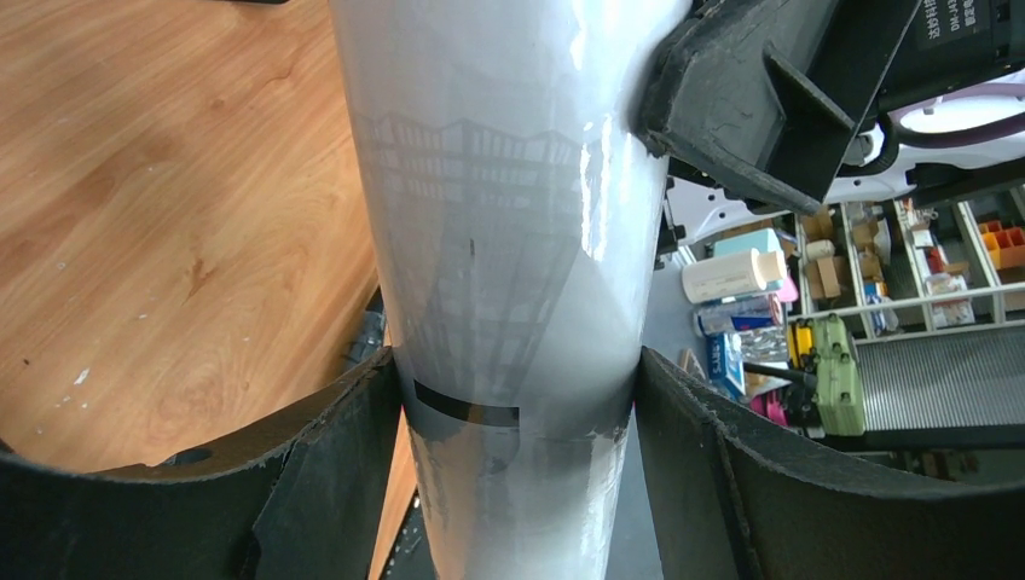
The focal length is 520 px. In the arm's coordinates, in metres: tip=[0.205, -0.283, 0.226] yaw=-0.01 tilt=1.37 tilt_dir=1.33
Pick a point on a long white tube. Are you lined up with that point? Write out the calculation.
Long white tube: pixel (514, 184)
Where the gripper would land if lowered straight down: (209, 421)
Error right in the picture ≈ -0.056 m, ignoring height (the point only appears right of the landing spot because of the viewpoint)
Error up in the picture ≈ 0.008 m
Picture right, in the arm's axes = (cos(yaw), sin(yaw)) = (cos(-0.01), sin(-0.01)) = (1.000, -0.010)
Picture up, in the arm's axes = (-sin(yaw), cos(yaw)) = (0.010, 1.000)
Move = error right * picture right + error up * picture up = -0.056 * (1.000, -0.010) + 0.008 * (0.010, 1.000) = (-0.056, 0.009) m
Target = tip + move = (0.205, -0.283) + (-0.056, 0.009) = (0.149, -0.274) m
Distance to move = sqrt((-0.056)^2 + 0.009^2) = 0.057 m
Lined up (within 0.02 m)? 0.057 >= 0.02, so no
